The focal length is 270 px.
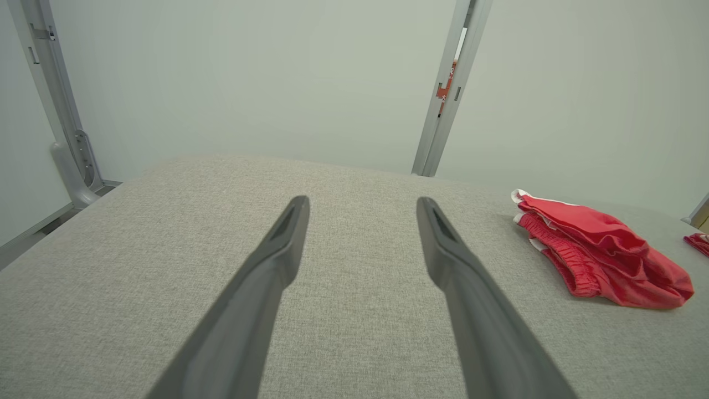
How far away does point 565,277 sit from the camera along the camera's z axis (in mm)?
284

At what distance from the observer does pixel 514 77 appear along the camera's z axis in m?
0.683

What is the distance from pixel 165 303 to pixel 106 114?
2.656 ft

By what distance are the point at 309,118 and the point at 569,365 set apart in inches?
27.24

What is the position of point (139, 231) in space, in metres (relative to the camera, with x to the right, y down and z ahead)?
(-0.221, 0.043, 0.274)

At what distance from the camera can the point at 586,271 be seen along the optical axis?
26.4 cm

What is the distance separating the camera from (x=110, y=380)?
162 mm

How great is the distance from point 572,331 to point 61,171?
1044 millimetres

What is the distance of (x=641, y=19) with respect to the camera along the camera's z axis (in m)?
0.610

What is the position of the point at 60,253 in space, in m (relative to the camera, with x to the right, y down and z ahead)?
(-0.277, 0.060, 0.241)

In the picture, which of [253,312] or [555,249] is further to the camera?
[555,249]

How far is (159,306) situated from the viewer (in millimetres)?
207

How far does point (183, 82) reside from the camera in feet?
2.265

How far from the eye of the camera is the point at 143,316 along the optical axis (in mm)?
199

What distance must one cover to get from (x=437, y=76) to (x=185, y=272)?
2.231 ft

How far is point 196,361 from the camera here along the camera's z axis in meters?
0.052

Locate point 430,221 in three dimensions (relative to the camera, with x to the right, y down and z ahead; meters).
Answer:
(0.026, 0.010, 0.090)

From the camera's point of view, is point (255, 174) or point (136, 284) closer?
point (136, 284)

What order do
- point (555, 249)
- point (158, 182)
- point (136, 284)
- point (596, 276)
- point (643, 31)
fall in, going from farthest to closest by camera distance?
1. point (643, 31)
2. point (158, 182)
3. point (555, 249)
4. point (596, 276)
5. point (136, 284)

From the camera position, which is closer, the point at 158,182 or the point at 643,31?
the point at 158,182

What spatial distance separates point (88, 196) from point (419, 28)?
0.973 meters

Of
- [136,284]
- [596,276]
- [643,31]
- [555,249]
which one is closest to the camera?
[136,284]

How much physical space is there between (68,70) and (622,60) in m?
1.440
